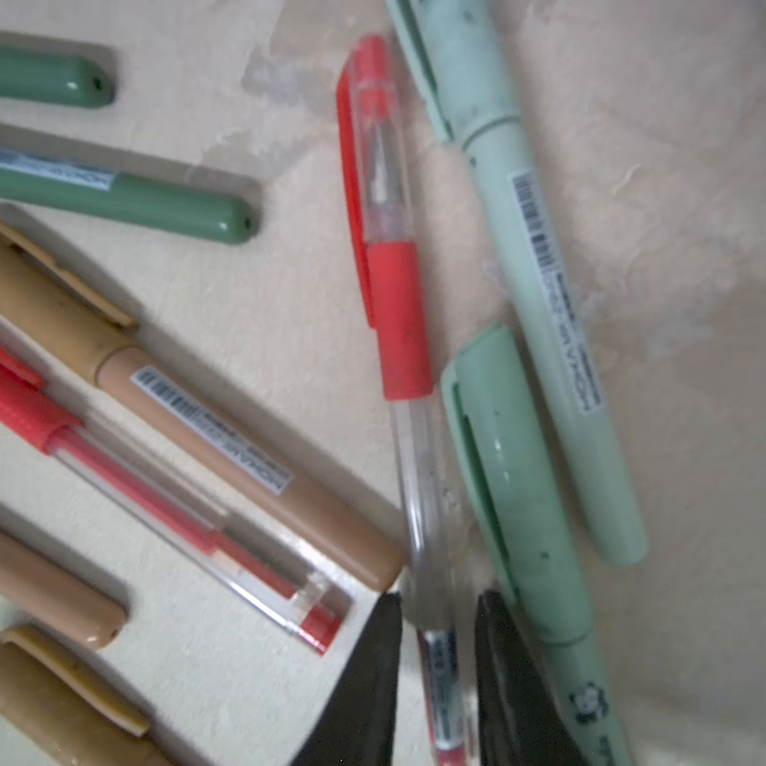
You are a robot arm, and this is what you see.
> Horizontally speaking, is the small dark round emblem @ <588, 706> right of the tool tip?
yes
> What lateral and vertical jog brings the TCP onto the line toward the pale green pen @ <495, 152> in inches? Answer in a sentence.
Lining the jaws up with the pale green pen @ <495, 152> requires a translation of 0.4 inches right and 3.4 inches up.
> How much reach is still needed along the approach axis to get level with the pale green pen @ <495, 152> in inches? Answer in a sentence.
The axial distance from the jaws to the pale green pen @ <495, 152> is 0.9 inches.
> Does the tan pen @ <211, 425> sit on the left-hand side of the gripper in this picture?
yes
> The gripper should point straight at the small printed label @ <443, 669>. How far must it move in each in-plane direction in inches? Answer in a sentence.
In the plane perpendicular to the gripper's axis, the tool must move to align with the small printed label @ <443, 669> by 0.1 inches right and 0.3 inches down.
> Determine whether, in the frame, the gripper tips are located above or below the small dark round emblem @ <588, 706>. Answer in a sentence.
In the frame, the gripper tips are above the small dark round emblem @ <588, 706>.
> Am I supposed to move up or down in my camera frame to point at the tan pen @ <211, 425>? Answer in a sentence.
For the fingers to point right at the tan pen @ <211, 425>, the wrist-cam view says move up.
